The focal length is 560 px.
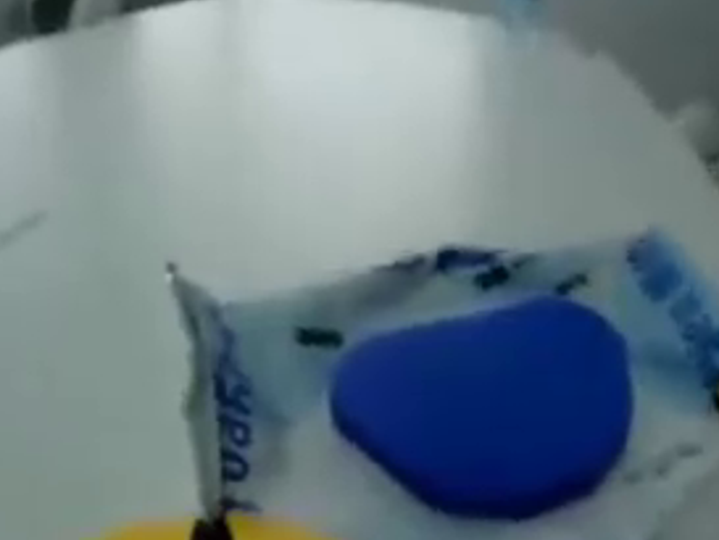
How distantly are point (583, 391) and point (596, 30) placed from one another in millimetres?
2129

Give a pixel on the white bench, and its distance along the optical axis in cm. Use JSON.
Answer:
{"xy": [1, 246], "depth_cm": 29.4}

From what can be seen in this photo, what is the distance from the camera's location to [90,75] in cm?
66.0

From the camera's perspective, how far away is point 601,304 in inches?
8.20

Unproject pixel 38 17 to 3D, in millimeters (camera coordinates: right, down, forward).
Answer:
(-1321, -1133, 1956)

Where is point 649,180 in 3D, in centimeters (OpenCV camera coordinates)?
(31.3, -9.1, 53.1)

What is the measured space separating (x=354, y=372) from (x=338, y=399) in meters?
0.01

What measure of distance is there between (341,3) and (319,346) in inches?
61.25

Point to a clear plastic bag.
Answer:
(459, 430)

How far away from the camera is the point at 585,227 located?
40.9cm

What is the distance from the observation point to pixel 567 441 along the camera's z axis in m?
0.15

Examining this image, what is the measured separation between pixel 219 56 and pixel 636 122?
62.4 centimetres

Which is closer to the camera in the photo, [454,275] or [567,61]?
[454,275]

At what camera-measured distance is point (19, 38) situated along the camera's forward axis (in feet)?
6.25

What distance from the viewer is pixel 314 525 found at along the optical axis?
0.13 m

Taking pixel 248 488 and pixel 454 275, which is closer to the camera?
pixel 248 488

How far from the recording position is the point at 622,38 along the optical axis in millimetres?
1848

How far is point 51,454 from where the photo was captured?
18.1 centimetres

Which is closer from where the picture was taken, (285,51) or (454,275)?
(454,275)
